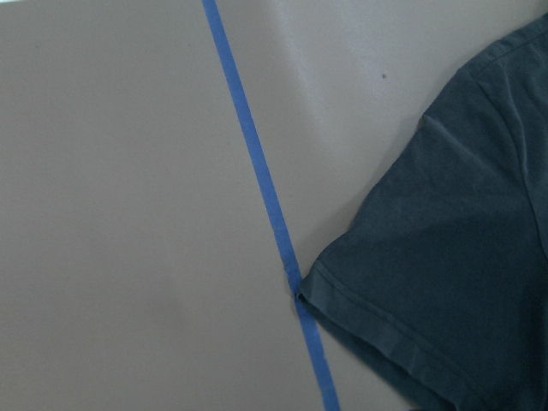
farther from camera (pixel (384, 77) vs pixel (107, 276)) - pixel (384, 77)
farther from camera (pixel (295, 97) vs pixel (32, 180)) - pixel (295, 97)
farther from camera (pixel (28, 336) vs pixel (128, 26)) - pixel (128, 26)
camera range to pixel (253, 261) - 27 centimeters
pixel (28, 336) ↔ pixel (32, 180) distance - 10 centimeters
